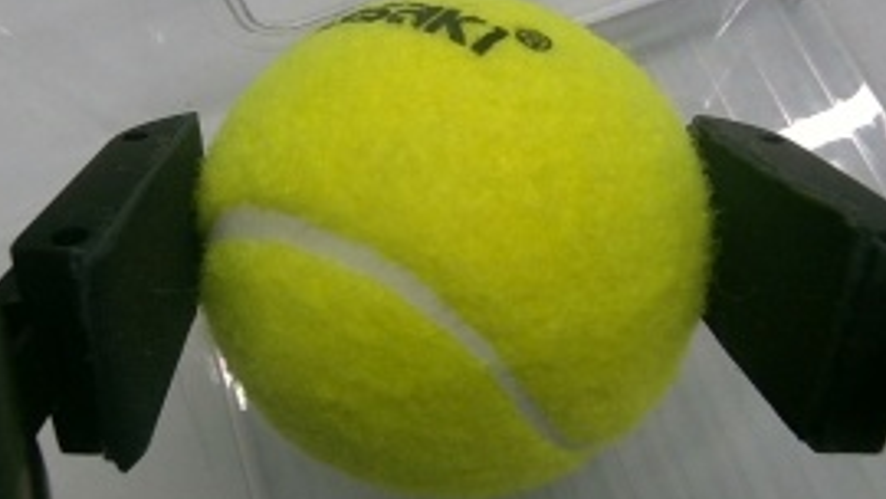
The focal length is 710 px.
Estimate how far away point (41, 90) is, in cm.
18.2
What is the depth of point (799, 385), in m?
0.084
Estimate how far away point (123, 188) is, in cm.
8.6
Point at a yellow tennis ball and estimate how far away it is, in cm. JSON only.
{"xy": [457, 234], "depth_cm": 7.6}
